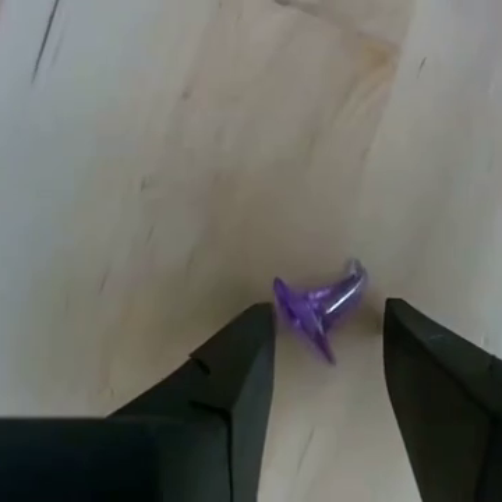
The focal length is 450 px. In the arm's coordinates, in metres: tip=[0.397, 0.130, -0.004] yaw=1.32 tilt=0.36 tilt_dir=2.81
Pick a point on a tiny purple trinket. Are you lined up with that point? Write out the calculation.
Tiny purple trinket: pixel (321, 307)
Spot straight below the gripper: (338, 326)
Offset right in the image ~ -0.004 m
Offset up in the image ~ 0.005 m
Image right, in the arm's axes = (cos(yaw), sin(yaw)) = (cos(1.32), sin(1.32)) = (0.248, 0.969)
Image up, in the arm's axes = (-sin(yaw), cos(yaw)) = (-0.969, 0.248)
Move = offset right * image right + offset up * image up = -0.004 * (0.248, 0.969) + 0.005 * (-0.969, 0.248) = (-0.006, -0.003) m
Target = tip + move = (0.397, 0.130) + (-0.006, -0.003) = (0.391, 0.127) m
Length of the move = sqrt((-0.006)**2 + (-0.003)**2) = 0.007 m
Lined up (within 0.02 m)? 0.007 < 0.02, so yes
